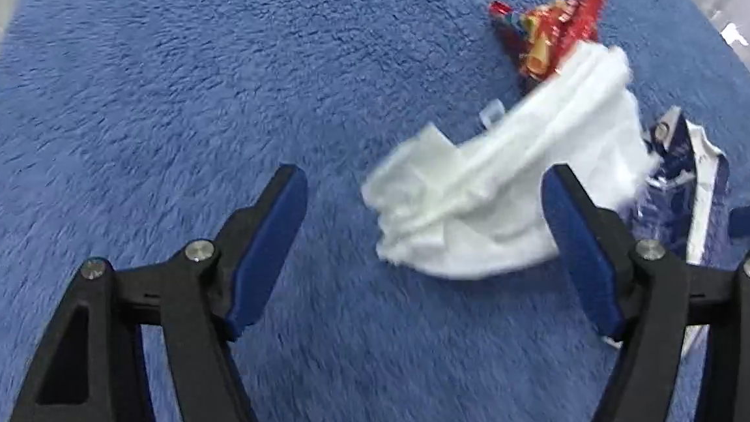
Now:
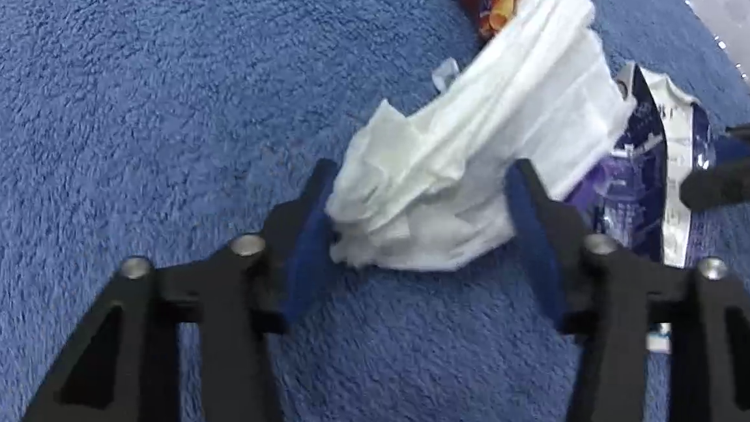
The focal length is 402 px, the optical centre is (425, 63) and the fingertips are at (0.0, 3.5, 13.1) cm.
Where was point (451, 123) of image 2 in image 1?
[488, 152]
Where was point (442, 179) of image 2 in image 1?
[476, 197]
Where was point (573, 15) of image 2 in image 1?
[609, 74]
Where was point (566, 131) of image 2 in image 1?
[594, 175]
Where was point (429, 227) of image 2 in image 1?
[461, 239]
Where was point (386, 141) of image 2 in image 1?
[428, 155]
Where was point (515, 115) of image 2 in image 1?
[548, 153]
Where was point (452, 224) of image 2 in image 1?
[482, 238]
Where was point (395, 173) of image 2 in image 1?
[434, 185]
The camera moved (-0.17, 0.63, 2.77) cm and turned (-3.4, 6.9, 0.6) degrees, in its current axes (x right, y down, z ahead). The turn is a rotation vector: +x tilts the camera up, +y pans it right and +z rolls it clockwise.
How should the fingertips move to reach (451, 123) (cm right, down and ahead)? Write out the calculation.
In image 1: (488, 152)
Lens distortion: too large to triangulate
Depth by eye: about 11.6 cm
Right of the camera = (x - centre x) * depth / focal length = (451 - 425) * 11.6 / 402 = 0.8 cm
Down from the camera = (y - centre y) * depth / focal length = (123 - 63) * 11.6 / 402 = 1.7 cm
Offset = (right, down, depth) - fingertips = (0.8, 1.7, 11.6) - (0.0, 3.5, 13.1) = (0.8, -1.8, -1.5) cm
Between the fingers? no
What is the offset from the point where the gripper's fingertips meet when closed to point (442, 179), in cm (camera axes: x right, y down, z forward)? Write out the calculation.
In image 1: (476, 197)
Lens distortion: too large to triangulate
Depth by eye: about 11.1 cm
Right of the camera = (x - centre x) * depth / focal length = (442 - 425) * 11.1 / 402 = 0.5 cm
Down from the camera = (y - centre y) * depth / focal length = (179 - 63) * 11.1 / 402 = 3.2 cm
Offset = (right, down, depth) - fingertips = (0.5, 3.2, 11.1) - (0.0, 3.5, 13.1) = (0.5, -0.3, -2.0) cm
Between the fingers? yes
